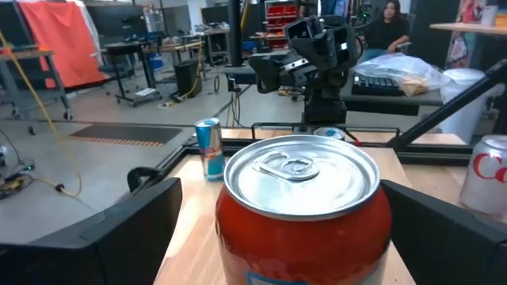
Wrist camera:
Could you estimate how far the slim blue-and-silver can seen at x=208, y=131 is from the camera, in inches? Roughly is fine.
21 in
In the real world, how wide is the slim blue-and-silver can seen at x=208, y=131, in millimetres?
47 mm
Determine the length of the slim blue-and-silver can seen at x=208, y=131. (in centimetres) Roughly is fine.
14 cm
